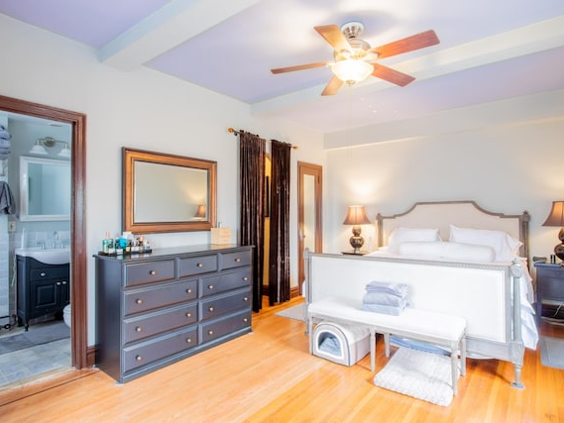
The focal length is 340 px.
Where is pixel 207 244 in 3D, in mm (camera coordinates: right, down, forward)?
(-841, 369, 3887)

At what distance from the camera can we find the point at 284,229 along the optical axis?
16.1ft

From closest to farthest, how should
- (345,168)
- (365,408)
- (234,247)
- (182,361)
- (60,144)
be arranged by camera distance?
(365,408)
(182,361)
(234,247)
(60,144)
(345,168)

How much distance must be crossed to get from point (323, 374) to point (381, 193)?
3427 millimetres

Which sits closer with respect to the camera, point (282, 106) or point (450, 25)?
point (450, 25)

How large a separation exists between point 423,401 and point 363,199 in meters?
3.70

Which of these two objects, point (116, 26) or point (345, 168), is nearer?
point (116, 26)

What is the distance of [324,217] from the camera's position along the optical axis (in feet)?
19.5

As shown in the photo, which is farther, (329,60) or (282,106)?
(282,106)

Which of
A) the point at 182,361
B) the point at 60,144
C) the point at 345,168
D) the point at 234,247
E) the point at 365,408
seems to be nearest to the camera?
the point at 365,408

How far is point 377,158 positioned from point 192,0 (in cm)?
404

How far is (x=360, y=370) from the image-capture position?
284 centimetres

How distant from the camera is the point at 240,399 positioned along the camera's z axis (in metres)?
2.40

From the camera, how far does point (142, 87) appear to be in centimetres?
333

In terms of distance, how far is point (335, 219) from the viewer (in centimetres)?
606

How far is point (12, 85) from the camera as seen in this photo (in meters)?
2.54

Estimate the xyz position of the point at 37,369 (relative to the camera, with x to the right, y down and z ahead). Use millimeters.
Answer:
(-2013, 1295, 2825)

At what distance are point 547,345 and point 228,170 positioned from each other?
3.77 metres

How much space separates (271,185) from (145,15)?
268 centimetres

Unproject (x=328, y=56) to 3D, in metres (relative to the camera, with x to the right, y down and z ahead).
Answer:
(0.42, -1.40, 3.11)

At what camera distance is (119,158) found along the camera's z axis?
10.3ft

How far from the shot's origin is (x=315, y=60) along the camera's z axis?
3194mm

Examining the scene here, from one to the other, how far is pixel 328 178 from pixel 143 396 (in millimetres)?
4461
